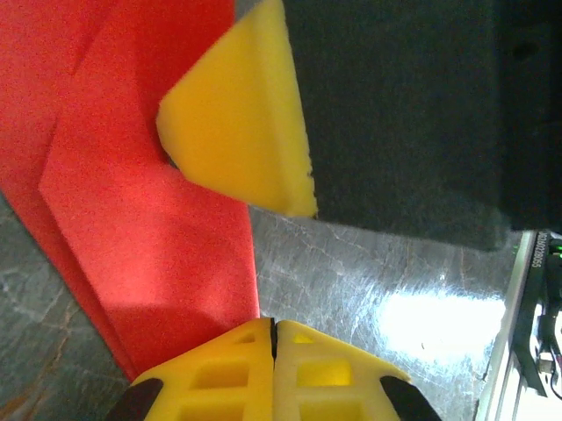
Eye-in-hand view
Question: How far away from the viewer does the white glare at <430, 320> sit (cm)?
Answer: ~16.5 cm

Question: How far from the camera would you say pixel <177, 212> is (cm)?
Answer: ~8.2 cm

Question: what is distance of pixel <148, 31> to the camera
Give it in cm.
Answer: ~7.8 cm

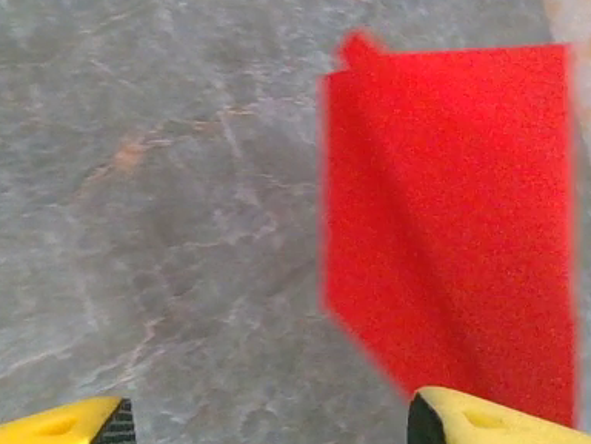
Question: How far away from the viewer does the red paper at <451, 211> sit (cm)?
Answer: ~21.9 cm

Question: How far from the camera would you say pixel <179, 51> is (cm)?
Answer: ~29.2 cm

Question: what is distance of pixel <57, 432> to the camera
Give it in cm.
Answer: ~7.8 cm

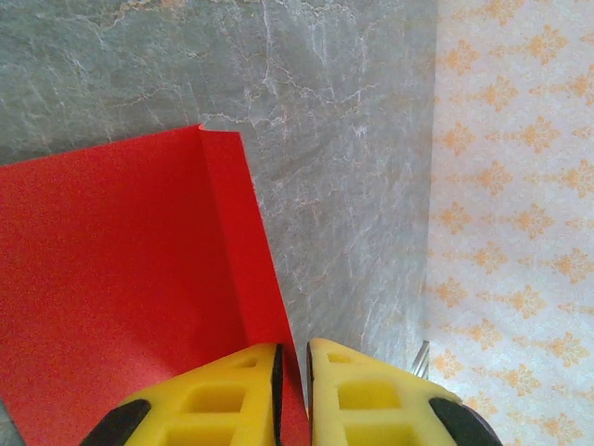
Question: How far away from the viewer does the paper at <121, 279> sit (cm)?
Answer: ~11.5 cm

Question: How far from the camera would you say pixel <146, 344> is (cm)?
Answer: ~12.5 cm

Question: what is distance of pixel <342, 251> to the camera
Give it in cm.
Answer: ~29.4 cm

